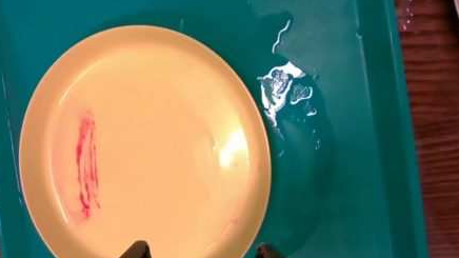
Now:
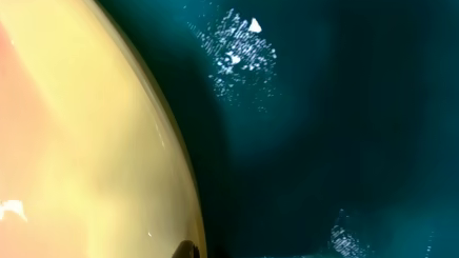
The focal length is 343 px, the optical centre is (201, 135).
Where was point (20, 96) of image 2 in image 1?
[149, 108]
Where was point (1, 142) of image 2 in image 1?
[136, 128]
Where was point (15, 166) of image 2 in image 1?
[141, 139]
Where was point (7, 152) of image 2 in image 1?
[138, 132]
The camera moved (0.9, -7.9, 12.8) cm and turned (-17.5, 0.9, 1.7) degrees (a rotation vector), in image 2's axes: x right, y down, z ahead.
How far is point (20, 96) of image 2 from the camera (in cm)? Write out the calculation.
In image 1: (149, 108)
Lens distortion: small
Corrected for the turn = (149, 108) rotated by (17.5, -0.9, -1.7) degrees = (137, -2)
Parallax in x = 137 − 20 = 117 px
Pixels from centre = 137 − 201 = -64 px
Depth = (focal length × move right − pixels from centre × move ahead) ÷ parallax = (343 × 0.9 − (-64) × 12.8) ÷ 117 = (308.7 − (-819.2)) ÷ 117 = 1127.9 ÷ 117 = 9.6 cm
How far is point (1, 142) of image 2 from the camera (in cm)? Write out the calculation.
In image 1: (136, 128)
Lens distortion: small
Corrected for the turn = (136, 128) rotated by (17.5, -0.9, -1.7) degrees = (125, 21)
Parallax in x = 125 − 1 = 124 px
Pixels from centre = 125 − 201 = -76 px
Depth = (focal length × move right − pixels from centre × move ahead) ÷ parallax = (343 × 0.9 − (-76) × 12.8) ÷ 124 = (308.7 − (-972.8)) ÷ 124 = 1281.5 ÷ 124 = 10.3 cm
